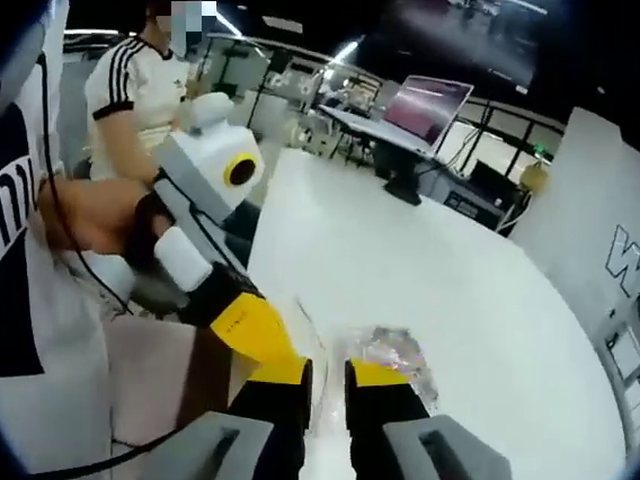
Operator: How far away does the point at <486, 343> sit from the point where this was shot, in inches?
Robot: 8.8 in
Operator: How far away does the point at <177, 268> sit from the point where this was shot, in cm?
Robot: 9.9 cm
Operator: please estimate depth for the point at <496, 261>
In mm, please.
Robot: 490 mm
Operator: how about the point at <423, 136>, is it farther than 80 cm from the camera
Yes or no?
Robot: no
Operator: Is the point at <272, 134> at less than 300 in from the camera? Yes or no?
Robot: yes
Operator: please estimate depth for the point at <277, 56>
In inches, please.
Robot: 99.3 in
